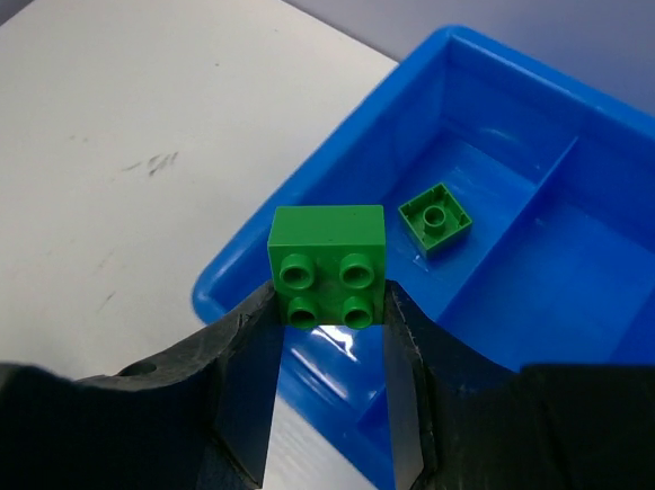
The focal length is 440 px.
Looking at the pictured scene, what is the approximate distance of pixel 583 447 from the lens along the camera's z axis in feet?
0.097

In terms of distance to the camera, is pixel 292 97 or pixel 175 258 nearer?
pixel 175 258

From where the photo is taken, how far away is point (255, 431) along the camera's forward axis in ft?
0.340

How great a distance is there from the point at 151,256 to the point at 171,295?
0.111 ft

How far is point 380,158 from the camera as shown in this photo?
0.249m

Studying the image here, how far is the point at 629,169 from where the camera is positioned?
207 mm

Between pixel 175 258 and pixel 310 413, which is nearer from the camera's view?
pixel 310 413

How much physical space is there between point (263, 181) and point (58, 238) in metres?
0.154

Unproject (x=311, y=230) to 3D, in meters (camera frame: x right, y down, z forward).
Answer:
(-0.004, -0.004, 0.124)

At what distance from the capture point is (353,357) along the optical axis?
0.258 m

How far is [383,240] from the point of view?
0.119 metres

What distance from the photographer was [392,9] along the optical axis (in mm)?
300

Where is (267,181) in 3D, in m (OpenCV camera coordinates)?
(-0.042, -0.045, 0.313)

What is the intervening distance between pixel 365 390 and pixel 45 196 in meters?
0.277

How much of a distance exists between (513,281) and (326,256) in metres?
0.175

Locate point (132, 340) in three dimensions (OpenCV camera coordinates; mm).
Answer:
(-123, 61, 286)

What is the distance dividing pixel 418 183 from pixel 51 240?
26.3 cm

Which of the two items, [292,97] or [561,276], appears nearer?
[561,276]

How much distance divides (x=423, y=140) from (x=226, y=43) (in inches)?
7.78

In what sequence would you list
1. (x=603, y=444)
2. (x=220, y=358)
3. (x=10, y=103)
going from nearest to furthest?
1. (x=603, y=444)
2. (x=220, y=358)
3. (x=10, y=103)

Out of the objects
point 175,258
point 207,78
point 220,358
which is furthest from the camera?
point 207,78

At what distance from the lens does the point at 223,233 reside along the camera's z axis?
304 millimetres

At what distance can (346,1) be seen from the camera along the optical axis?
0.326 metres
